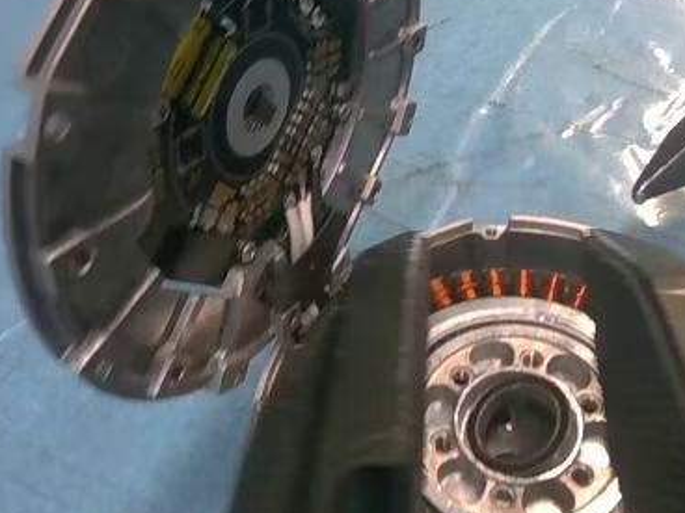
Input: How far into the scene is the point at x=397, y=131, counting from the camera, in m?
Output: 0.149 m
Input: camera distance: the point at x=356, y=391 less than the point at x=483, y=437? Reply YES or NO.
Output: YES
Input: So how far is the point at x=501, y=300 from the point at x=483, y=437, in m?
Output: 0.032 m
